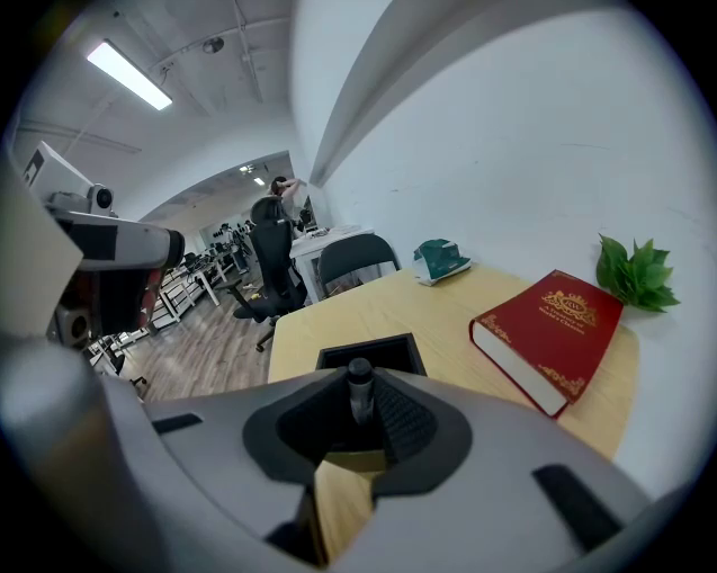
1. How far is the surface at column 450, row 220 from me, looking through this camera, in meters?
0.524
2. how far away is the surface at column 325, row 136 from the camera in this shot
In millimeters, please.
977
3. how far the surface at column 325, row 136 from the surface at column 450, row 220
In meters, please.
1.108
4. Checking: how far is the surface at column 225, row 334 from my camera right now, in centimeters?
188.8
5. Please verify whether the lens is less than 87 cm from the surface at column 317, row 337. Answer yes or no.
Yes.
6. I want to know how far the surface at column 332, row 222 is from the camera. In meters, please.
2.661
